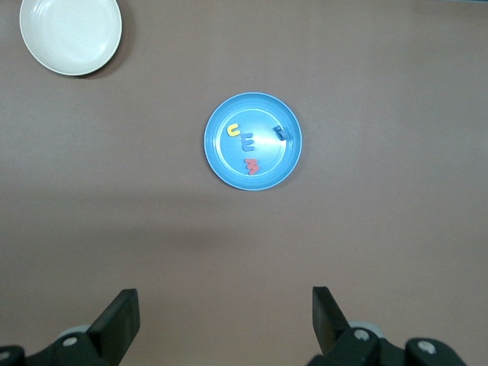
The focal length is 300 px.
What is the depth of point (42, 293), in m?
0.640
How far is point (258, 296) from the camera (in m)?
0.641
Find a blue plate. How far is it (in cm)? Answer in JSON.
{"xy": [271, 160], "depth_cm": 61.6}
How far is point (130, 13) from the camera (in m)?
0.596
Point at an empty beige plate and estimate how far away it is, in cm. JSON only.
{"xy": [71, 34], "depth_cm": 59.4}
